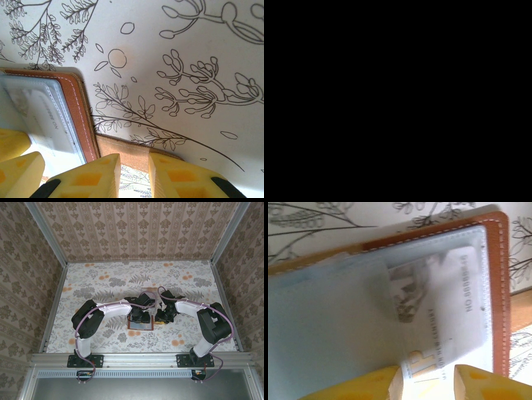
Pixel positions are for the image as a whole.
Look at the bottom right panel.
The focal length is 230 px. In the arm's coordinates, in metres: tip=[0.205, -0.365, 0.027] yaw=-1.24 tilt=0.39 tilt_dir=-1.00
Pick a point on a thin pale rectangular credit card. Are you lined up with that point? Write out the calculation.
Thin pale rectangular credit card: pixel (455, 301)
Spot straight below the gripper: (423, 368)
Offset right in the image ≈ 0.015 m
Offset up in the image ≈ 0.028 m
Image right, in the arm's axes = (cos(yaw), sin(yaw)) = (cos(-1.24), sin(-1.24)) = (0.325, -0.946)
Image up, in the arm's axes = (-sin(yaw), cos(yaw)) = (0.946, 0.325)
Move = offset right × image right + offset up × image up = 0.015 × (0.325, -0.946) + 0.028 × (0.946, 0.325) = (0.031, -0.005) m
Goal = tip + move = (0.205, -0.365) + (0.031, -0.005) = (0.236, -0.370) m
Length of the move = √(0.031² + (-0.005)²) = 0.031 m
Lined up (within 0.02 m)? 0.031 ≥ 0.02, so no
